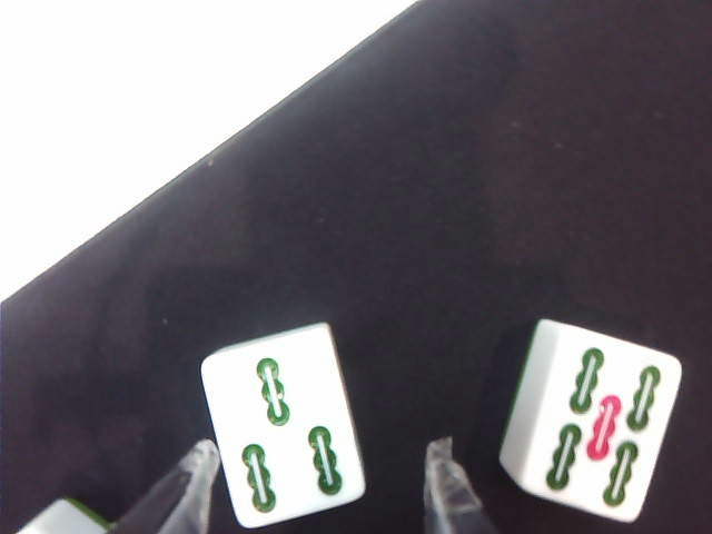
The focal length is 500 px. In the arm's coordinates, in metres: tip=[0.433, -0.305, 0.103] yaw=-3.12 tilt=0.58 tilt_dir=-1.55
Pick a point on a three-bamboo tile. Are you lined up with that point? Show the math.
Three-bamboo tile: pixel (283, 422)
Spot straight below the gripper: (327, 430)
Error right in the image ≈ -0.011 m
Error up in the image ≈ 0.002 m
Image right, in the arm's axes = (cos(yaw), sin(yaw)) = (cos(-3.12), sin(-3.12)) = (-1.000, -0.022)
Image up, in the arm's axes = (-sin(yaw), cos(yaw)) = (0.022, -1.000)
Move = error right × image right + error up × image up = -0.011 × (-1.000, -0.022) + 0.002 × (0.022, -1.000) = (0.011, -0.002) m
Target = tip + move = (0.433, -0.305) + (0.011, -0.002) = (0.444, -0.307) m
Length of the move = √(0.011² + (-0.002)²) = 0.011 m
Lined up (within 0.02 m)? 0.011 < 0.02, so yes
